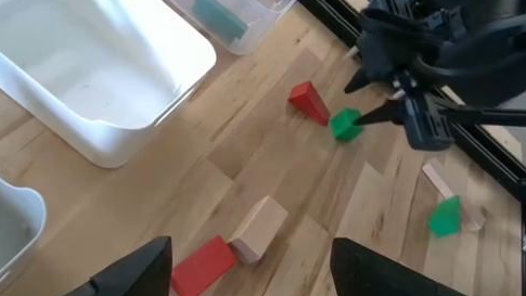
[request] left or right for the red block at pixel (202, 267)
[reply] Left.
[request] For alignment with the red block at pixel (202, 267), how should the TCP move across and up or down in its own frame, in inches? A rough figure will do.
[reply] Left by 1 inch and down by 4 inches.
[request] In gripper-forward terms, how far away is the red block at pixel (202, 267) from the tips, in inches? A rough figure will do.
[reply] ~7 inches.
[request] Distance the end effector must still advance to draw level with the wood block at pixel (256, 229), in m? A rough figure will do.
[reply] ~0.20 metres.
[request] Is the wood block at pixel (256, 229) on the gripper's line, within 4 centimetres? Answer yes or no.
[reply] No.
